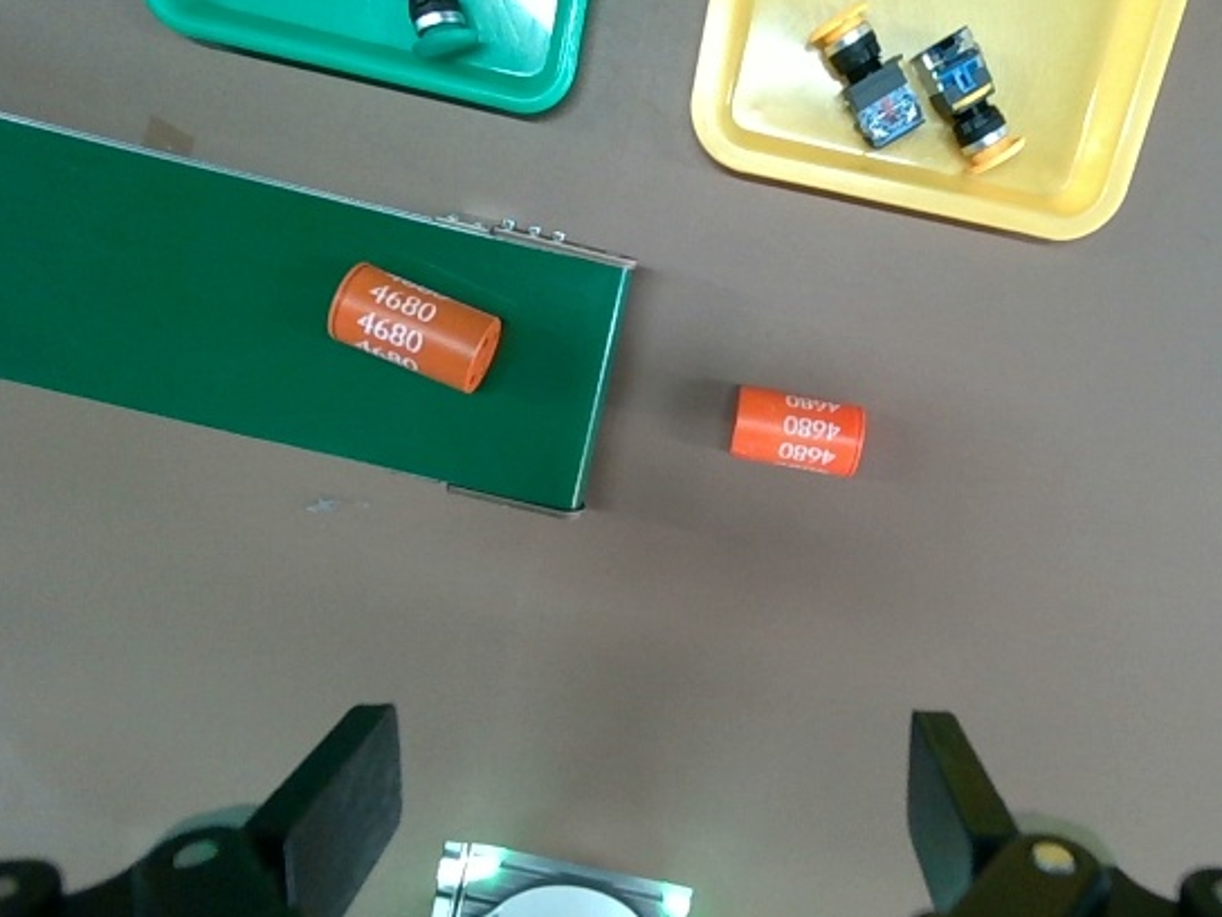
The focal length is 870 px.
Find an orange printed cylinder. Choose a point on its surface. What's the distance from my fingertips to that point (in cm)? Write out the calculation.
Where the fingertips would meet: at (662, 732), depth ≈ 16.4 cm
Orange printed cylinder: at (414, 329), depth ≈ 48.0 cm
Forward = object depth - fingertip depth = 48.0 - 16.4 = 31.6 cm
Right of the fingertips ≈ -15.8 cm
Down from the fingertips ≈ -10.7 cm
Total distance = sqrt(forward^2 + right^2 + down^2) = sqrt(31.6^2 + (-15.8)^2 + (-10.7)^2) = 36.9 cm
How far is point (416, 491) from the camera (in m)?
0.599
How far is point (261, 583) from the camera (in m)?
0.618
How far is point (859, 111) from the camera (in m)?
0.506
